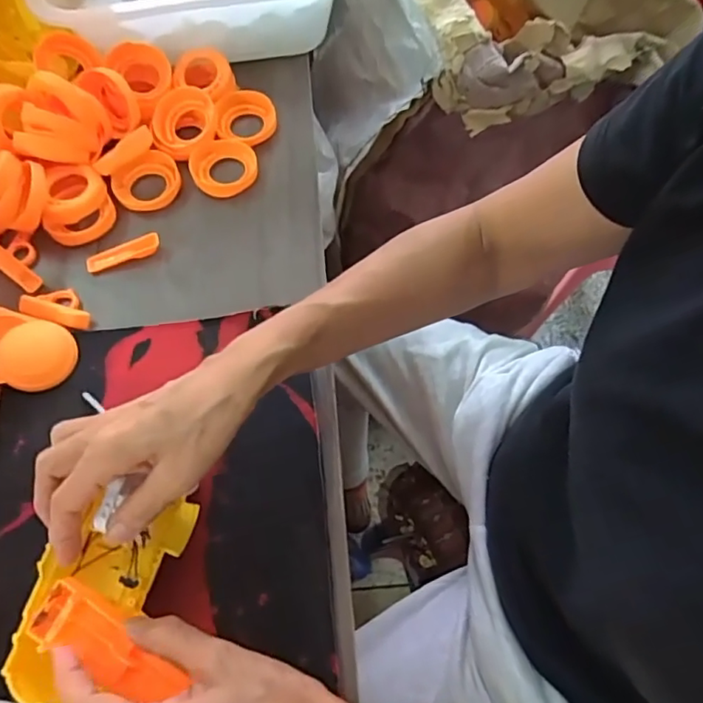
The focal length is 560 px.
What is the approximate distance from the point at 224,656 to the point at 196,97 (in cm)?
45.4

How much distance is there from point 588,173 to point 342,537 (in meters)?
0.270

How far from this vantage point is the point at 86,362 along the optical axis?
0.424 metres

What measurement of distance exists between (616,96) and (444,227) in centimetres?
45.8

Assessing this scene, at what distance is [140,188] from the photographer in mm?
497

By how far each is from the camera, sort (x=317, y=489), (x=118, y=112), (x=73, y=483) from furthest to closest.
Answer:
1. (x=118, y=112)
2. (x=317, y=489)
3. (x=73, y=483)

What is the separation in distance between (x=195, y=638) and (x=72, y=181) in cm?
38.9

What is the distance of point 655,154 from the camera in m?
0.267

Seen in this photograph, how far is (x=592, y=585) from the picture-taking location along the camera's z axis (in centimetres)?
29.2

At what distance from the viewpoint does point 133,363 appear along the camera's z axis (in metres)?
0.422

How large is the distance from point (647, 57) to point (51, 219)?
66.2cm

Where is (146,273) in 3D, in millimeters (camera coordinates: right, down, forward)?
(-172, -65, 466)

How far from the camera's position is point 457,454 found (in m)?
0.501

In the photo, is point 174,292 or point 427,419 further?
point 427,419

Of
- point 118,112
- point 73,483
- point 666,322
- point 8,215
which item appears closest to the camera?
point 666,322

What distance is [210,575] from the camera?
35.3 centimetres

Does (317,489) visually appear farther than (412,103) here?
No

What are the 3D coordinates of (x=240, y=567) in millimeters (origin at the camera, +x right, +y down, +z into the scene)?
(-72, 139, 358)

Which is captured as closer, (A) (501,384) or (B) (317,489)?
(B) (317,489)

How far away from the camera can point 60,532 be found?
1.002ft

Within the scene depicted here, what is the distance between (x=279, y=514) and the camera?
376mm

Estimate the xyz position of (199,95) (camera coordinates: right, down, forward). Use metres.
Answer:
(-0.138, -0.233, 0.507)

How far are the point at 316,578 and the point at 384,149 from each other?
19.13 inches
